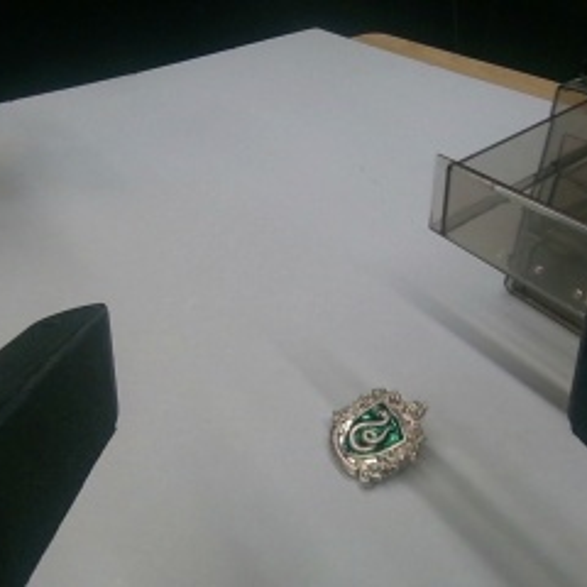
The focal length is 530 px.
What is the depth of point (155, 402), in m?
0.227
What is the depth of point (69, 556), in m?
0.178
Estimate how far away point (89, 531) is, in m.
0.184
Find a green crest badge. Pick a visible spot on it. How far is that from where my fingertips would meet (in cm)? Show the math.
Where the fingertips would meet: at (325, 324), depth ≈ 11.2 cm
Green crest badge: at (375, 431), depth ≈ 20.0 cm
Ahead = object depth - fingertip depth = 20.0 - 11.2 = 8.8 cm
Right of the fingertips ≈ 2.6 cm
Down from the fingertips ≈ 4.6 cm
Straight-line distance = √(ahead² + right² + down²) = √(8.8² + 2.6² + 4.6²) = 10.3 cm
